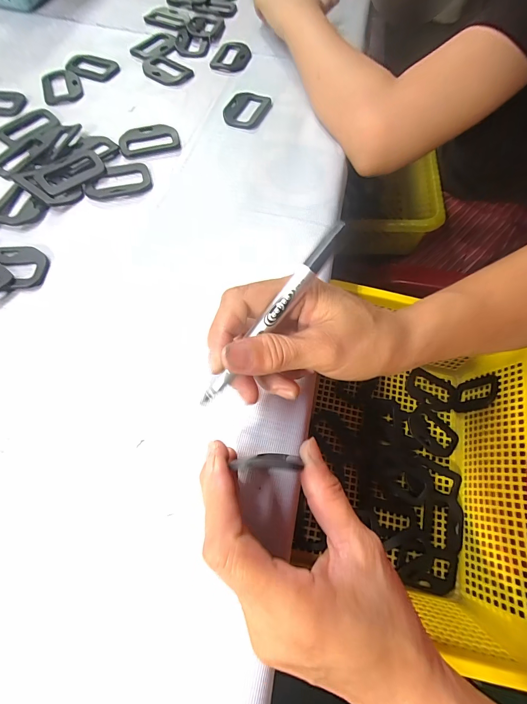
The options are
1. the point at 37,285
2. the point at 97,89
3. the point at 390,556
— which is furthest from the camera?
the point at 97,89

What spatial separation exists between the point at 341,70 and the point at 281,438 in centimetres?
35.7

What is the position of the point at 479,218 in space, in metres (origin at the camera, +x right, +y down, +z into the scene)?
(0.357, -0.221, 0.540)

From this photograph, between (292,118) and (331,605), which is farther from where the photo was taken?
(292,118)

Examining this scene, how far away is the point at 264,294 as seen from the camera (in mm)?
173

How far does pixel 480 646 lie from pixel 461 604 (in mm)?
69

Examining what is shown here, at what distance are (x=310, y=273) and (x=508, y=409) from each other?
303mm

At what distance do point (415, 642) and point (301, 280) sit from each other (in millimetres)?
167

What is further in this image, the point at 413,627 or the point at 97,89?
the point at 97,89

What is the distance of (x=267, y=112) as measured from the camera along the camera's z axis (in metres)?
0.367

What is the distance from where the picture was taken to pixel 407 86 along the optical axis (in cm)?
29.8

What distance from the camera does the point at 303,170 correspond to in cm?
32.8

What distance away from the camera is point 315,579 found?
133 mm

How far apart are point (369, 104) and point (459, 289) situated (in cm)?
20.8

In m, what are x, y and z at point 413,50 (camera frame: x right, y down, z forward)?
(0.225, -0.453, 0.491)

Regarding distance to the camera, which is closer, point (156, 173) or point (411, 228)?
point (156, 173)

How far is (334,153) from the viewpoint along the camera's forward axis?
0.343m

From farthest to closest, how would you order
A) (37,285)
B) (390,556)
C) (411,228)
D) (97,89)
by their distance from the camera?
(411,228) → (97,89) → (390,556) → (37,285)

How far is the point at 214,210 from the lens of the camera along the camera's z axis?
314mm

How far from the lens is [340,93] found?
319 mm

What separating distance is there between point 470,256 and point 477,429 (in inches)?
13.37

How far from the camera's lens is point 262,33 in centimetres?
45.2

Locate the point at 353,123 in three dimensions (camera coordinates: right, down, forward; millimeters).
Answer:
(87, -221, 317)
